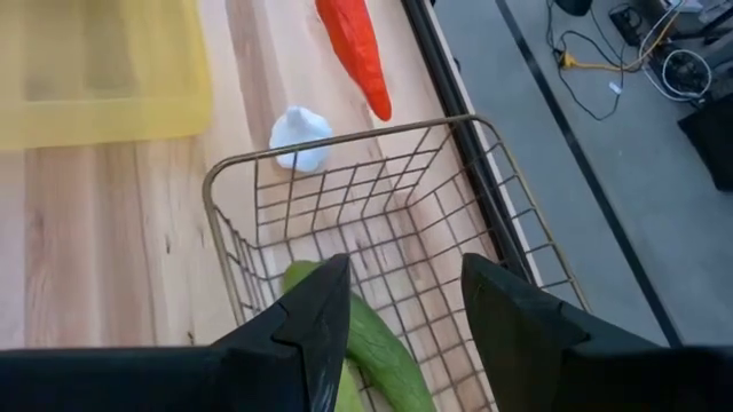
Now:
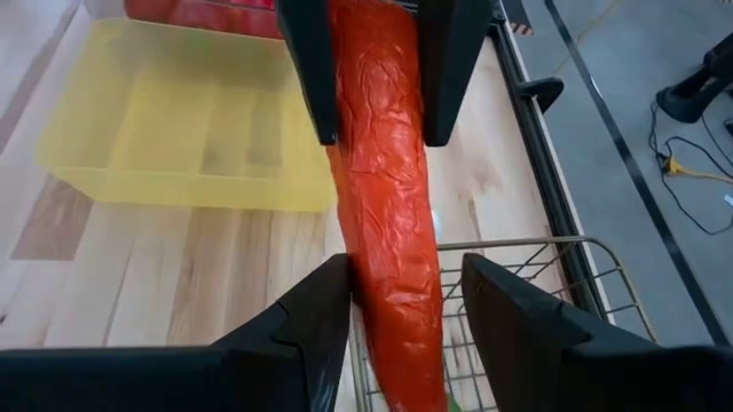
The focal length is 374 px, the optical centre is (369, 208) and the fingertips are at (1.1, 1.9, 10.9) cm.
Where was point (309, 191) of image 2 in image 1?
[182, 110]
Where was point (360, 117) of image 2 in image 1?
out of view
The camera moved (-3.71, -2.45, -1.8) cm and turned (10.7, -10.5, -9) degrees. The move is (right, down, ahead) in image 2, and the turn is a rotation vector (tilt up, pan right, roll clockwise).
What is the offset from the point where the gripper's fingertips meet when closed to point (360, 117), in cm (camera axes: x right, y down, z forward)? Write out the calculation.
Same point in image 1: out of view, so can't triangulate
Depth: about 10.2 cm
Right of the camera = (x - centre x) * depth / focal length = (360 - 369) * 10.2 / 374 = -0.2 cm
Down from the camera = (y - centre y) * depth / focal length = (117 - 208) * 10.2 / 374 = -2.5 cm
From the fingertips = (right, down, depth) - fingertips = (-0.2, -2.5, 10.2) - (1.1, 1.9, 10.9) = (-1.3, -4.4, -0.7) cm
Would the fingertips close on that exact spot? no
